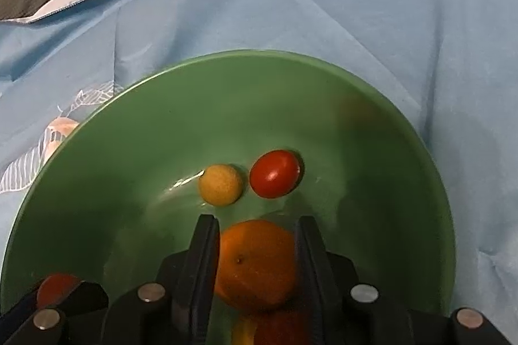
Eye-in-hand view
**The dark red tomato near (275, 173) is where the green bowl near (115, 202) has to end up. Which way does it move, left or right?
1) left
2) right**
2

**The dark red tomato near (275, 173) narrower than 2 inches?
1) Yes
2) No**
1

**With the gripper camera view in mind, would the small yellow fruit near (221, 183) be narrower than 2 inches?
1) No
2) Yes**
2

**From the viewpoint of the camera, is the green bowl near (115, 202) to the right or left of the small yellow fruit near (221, 183)?
1) left
2) right**
1

